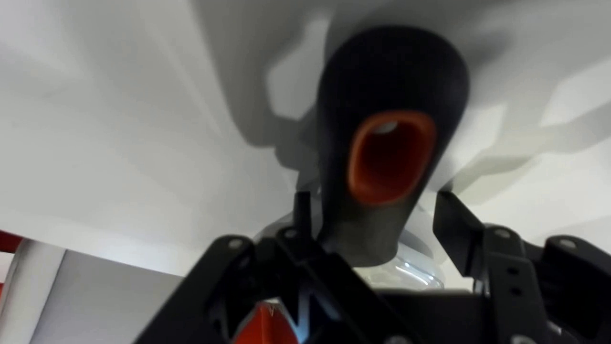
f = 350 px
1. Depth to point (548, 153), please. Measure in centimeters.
14 centimeters.
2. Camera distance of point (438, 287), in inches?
8 inches.
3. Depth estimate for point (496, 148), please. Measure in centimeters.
13 centimeters.
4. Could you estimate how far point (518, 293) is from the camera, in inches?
3 inches.
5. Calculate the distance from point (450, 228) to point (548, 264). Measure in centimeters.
4 centimeters.
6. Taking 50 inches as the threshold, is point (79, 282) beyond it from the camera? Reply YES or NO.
NO.
